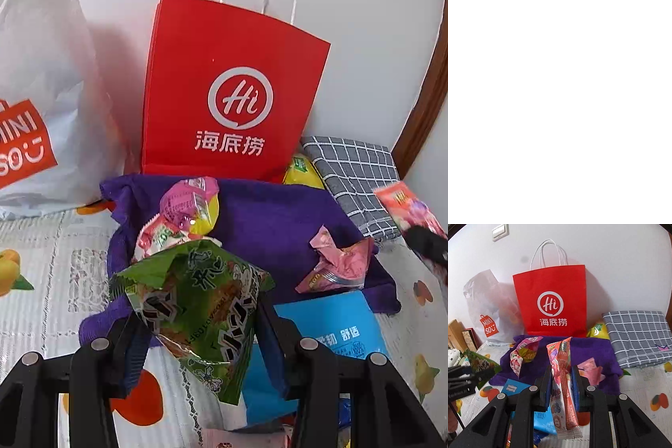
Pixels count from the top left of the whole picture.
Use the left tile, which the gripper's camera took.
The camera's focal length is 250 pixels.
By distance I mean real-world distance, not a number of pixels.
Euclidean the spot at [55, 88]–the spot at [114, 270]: 7.2 inches.
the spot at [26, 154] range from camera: 7.6 inches.
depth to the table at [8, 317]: 6.1 inches.
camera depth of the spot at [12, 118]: 6.3 inches.
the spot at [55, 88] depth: 6.5 inches.
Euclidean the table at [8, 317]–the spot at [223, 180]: 12.5 inches.
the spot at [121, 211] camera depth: 9.9 inches.
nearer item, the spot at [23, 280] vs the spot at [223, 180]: The spot at [23, 280].
